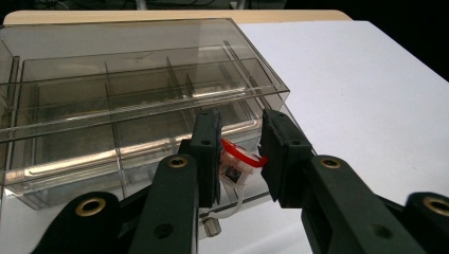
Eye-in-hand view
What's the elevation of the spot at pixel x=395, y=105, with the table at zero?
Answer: Its height is 0.000 m.
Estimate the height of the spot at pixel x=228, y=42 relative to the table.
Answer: It's 0.080 m up.
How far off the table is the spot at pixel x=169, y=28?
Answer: It's 0.094 m up.
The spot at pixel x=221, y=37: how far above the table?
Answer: Its height is 0.082 m.
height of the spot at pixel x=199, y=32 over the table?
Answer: It's 0.089 m up.
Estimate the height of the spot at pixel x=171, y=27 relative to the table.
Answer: Its height is 0.095 m.
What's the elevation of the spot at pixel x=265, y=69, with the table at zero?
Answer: It's 0.102 m up.
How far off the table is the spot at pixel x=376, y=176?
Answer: Its height is 0.000 m.
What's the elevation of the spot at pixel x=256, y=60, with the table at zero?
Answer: Its height is 0.102 m.
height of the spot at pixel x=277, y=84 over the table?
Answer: Its height is 0.103 m.
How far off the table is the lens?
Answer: The camera is at 0.236 m.
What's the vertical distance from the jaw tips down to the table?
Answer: The drop is 0.144 m.
